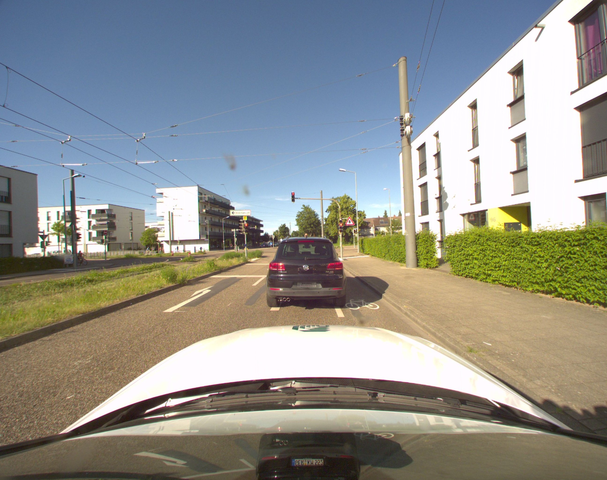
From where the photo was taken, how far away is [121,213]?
63.2 meters

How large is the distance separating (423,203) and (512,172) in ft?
25.0

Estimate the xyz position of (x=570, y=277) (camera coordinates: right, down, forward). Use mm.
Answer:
(5313, 775, 4600)

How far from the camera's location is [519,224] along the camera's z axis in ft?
33.8

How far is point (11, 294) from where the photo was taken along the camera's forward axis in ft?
25.6

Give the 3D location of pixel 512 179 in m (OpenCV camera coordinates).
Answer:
(8.67, -2.45, 9.61)

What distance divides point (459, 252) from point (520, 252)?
6.73 ft

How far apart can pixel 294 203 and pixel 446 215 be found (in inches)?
453

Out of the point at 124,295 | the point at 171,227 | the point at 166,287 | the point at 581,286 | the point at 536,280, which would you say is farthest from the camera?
the point at 171,227

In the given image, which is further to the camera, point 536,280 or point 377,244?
point 377,244

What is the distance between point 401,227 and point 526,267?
59.1m

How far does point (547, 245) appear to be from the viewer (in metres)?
4.96

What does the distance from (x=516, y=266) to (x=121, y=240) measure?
80528 mm

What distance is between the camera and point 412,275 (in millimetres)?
8500

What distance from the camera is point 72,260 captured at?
71.6 ft

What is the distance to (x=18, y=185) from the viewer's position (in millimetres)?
20687

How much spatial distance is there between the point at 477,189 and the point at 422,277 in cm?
727

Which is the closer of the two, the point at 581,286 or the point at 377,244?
the point at 581,286

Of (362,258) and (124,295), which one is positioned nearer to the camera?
(124,295)

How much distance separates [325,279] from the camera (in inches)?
188

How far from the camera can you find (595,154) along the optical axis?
6.99 meters

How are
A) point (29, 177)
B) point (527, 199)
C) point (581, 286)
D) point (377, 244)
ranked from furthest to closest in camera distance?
point (29, 177)
point (377, 244)
point (527, 199)
point (581, 286)

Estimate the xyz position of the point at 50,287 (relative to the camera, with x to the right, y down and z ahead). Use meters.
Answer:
(-9.74, 1.84, 8.62)
